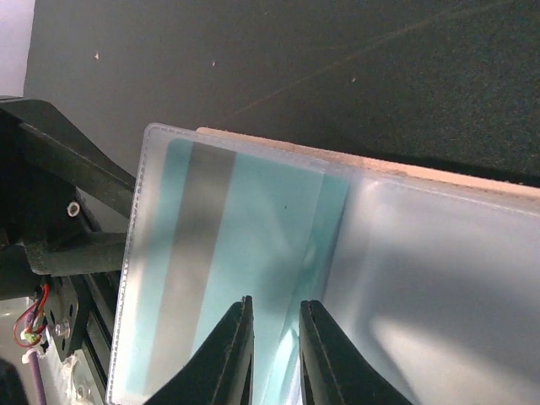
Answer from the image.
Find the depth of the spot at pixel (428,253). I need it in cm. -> about 8.0 cm
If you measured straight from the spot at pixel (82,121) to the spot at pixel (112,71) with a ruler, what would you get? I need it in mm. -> about 68 mm
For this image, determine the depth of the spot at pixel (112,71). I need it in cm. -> about 23.8 cm
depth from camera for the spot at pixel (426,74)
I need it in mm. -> about 89 mm
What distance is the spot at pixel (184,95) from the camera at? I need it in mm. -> about 171 mm
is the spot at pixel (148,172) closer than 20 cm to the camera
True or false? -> true
